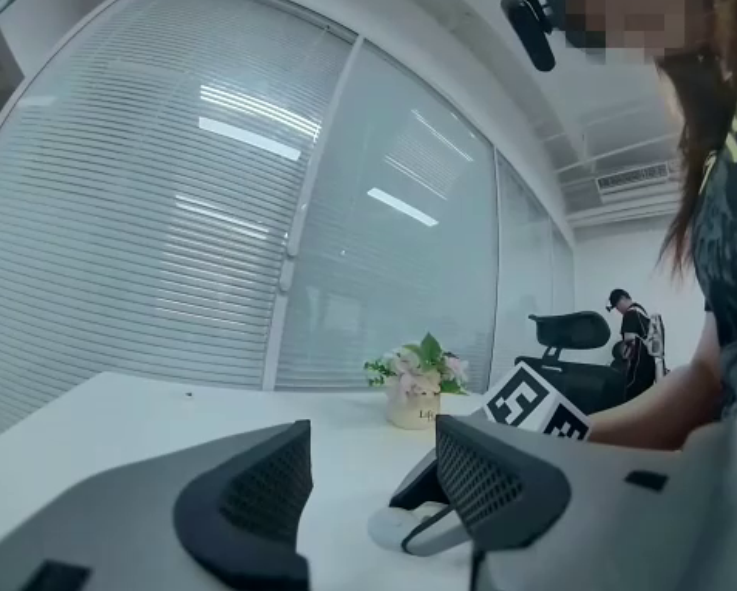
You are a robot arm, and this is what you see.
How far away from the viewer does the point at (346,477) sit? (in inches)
The depth is 10 in.
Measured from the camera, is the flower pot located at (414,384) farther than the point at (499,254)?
No
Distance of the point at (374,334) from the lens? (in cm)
It's about 75 cm away.
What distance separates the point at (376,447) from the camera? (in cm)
Somewhere near 35 cm.
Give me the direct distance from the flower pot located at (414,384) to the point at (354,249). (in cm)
46 cm or so.
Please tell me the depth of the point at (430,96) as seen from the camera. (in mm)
Close to 1016 mm.
